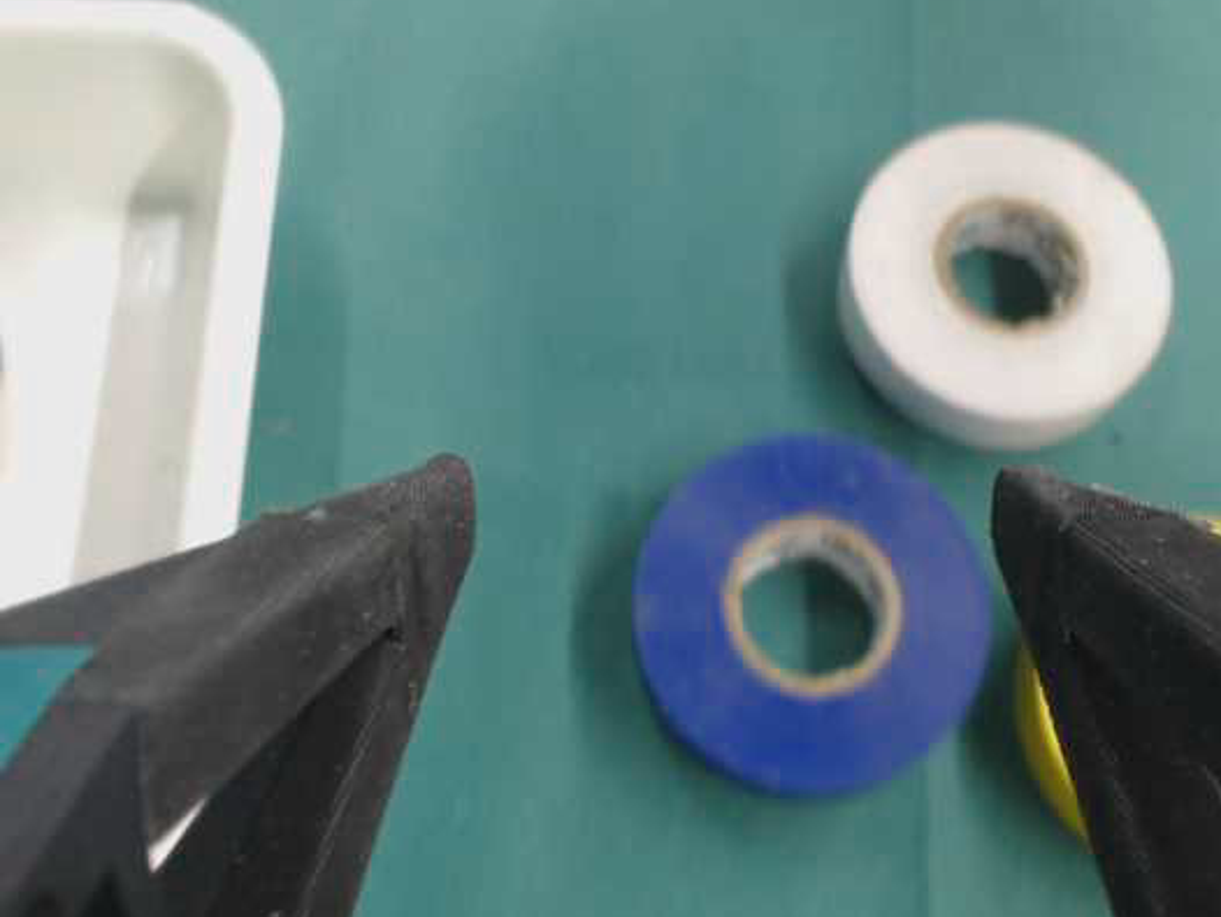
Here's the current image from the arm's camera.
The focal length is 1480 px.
Q: how wide the white roll is, in cm?
A: The white roll: about 7.7 cm.
Q: check: width of the blue tape at (785,741) < 10 cm?
A: yes
Q: Of the white roll and the blue tape at (785,741), which sits deeper in the scene?
A: Looks like the white roll.
